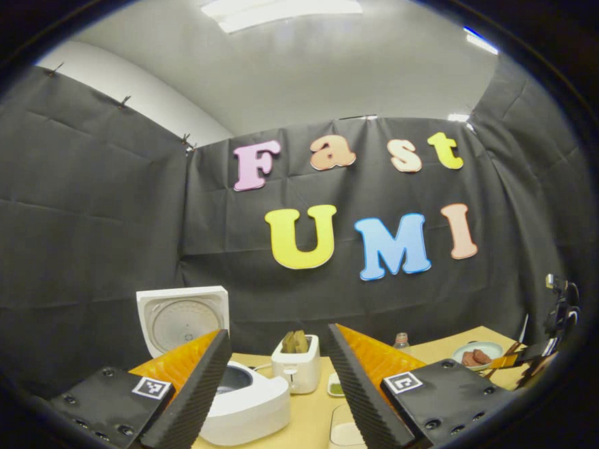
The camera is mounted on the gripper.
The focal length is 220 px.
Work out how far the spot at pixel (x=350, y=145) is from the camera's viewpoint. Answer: About 1.150 meters.
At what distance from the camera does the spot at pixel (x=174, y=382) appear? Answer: About 0.062 meters.
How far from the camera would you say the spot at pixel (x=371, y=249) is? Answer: About 0.979 meters.
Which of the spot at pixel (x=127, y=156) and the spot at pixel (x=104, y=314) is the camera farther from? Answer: The spot at pixel (x=127, y=156).
